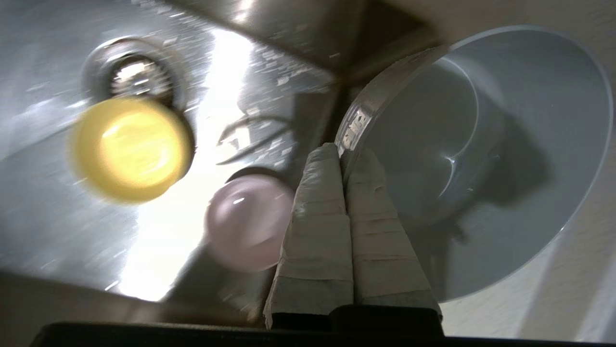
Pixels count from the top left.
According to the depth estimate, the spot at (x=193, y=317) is 18.0 inches from the camera.
